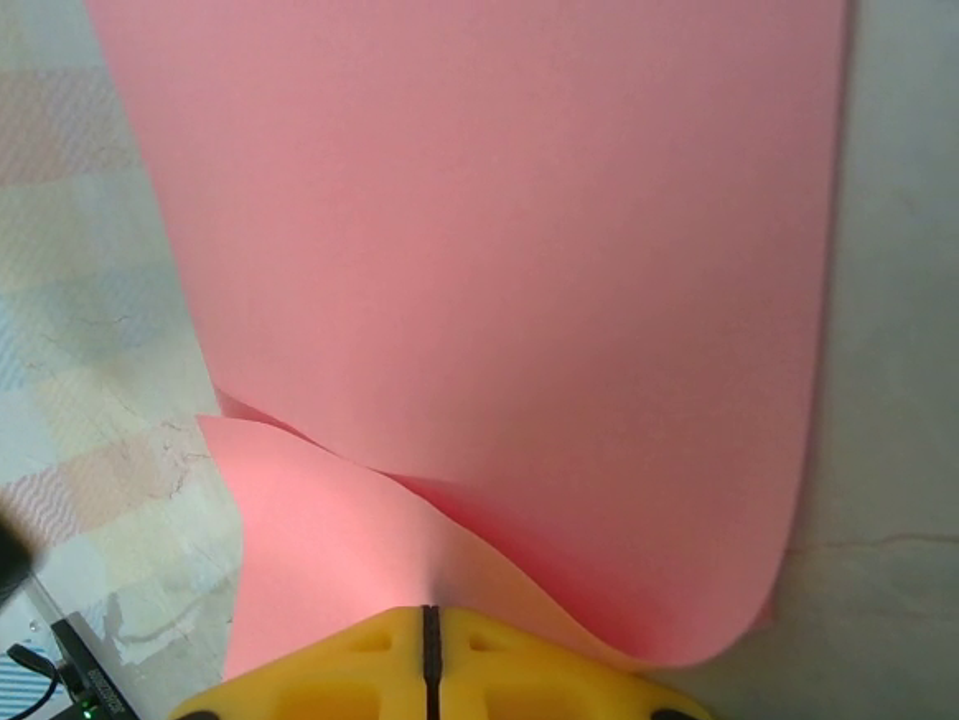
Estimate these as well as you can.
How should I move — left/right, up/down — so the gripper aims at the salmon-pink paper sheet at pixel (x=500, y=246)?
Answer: right 0.006 m, then up 0.058 m
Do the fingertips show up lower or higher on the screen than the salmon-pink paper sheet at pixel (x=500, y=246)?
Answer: lower
